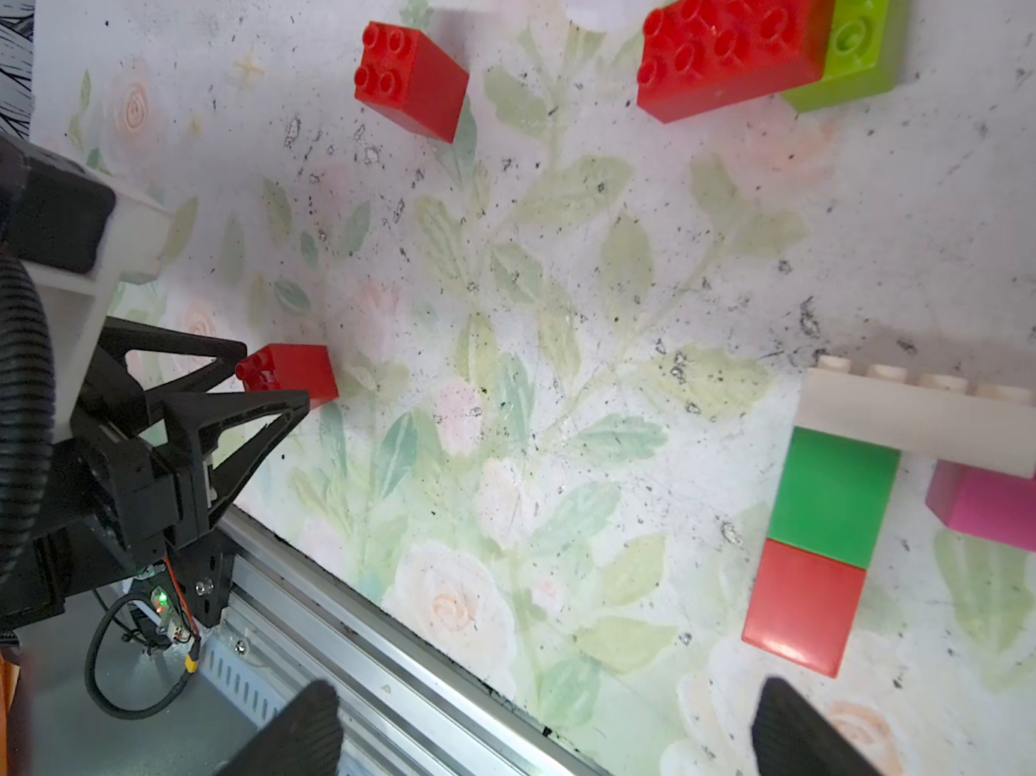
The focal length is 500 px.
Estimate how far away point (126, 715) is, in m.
0.424
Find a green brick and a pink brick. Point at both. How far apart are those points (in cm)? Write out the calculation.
Green brick: at (836, 483), depth ≈ 16.7 cm
Pink brick: at (1035, 514), depth ≈ 14.5 cm
Difference across the image ≈ 4.5 cm
Depth difference = 16.7 - 14.5 = 2.2 cm
Straight-line distance = √(difference across the image² + depth difference²) = √(4.5² + 2.2²) = 5.0 cm
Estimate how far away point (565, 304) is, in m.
0.240
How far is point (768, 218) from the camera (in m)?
0.198
